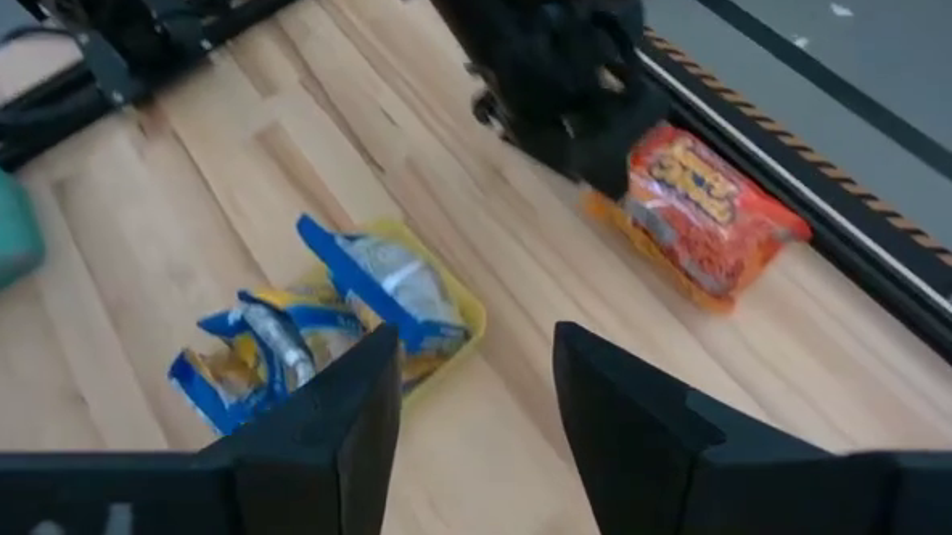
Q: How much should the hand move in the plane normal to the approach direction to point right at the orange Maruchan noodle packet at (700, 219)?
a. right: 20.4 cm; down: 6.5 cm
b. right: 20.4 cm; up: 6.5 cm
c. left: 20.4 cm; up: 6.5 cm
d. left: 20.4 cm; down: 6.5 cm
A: a
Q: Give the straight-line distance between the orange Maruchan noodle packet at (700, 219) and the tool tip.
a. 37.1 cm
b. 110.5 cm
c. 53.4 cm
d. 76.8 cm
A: a
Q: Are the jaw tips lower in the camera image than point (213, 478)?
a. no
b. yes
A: a
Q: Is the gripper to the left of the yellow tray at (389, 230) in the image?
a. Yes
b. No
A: b
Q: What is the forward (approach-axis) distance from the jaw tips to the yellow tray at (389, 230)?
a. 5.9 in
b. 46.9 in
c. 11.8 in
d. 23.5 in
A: c
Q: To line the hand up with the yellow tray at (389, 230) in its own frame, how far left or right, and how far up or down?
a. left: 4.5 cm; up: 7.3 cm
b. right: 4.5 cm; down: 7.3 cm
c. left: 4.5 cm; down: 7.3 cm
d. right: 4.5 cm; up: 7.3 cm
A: c
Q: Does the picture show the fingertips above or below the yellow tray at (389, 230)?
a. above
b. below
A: b
